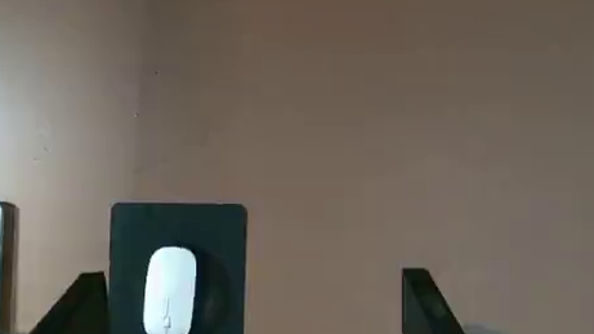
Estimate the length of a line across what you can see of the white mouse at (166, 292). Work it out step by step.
Actual size ~ 5.8 cm
Edge pixels: (144, 291), (194, 295)
Size in pixels = sqrt((194 - 144)**2 + (295 - 291)**2) = 50 px
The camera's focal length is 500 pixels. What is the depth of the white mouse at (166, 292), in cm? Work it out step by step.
Depth = focal length * actual size / size in pixels = 500 * 5.8 / 50 = 58.0 cm
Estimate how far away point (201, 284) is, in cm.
61.5
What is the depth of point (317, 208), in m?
0.62
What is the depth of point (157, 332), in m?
0.57
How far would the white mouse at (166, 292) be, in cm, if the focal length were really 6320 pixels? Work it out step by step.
Depth = focal length * actual size / size in pixels = 6320 * 5.8 / 50 = 733.1 cm
